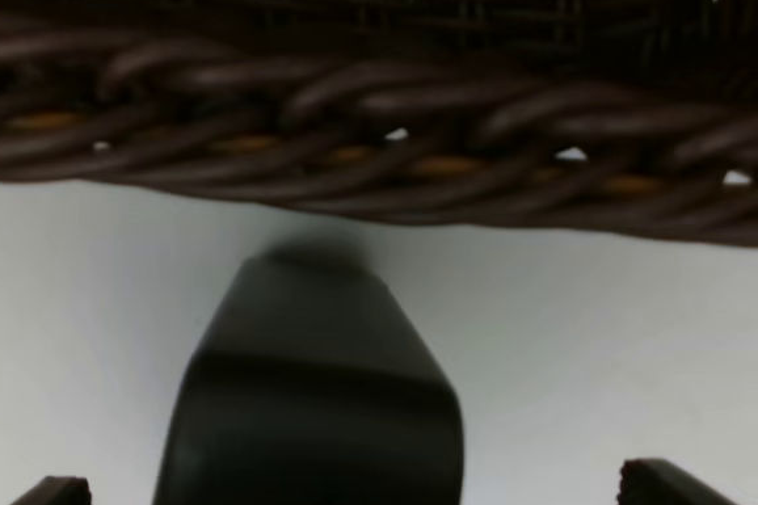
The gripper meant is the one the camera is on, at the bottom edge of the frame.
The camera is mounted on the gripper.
To face the brown basket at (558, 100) head-on, the hand should translate 1.8 centimetres to the right and 6.3 centimetres up.
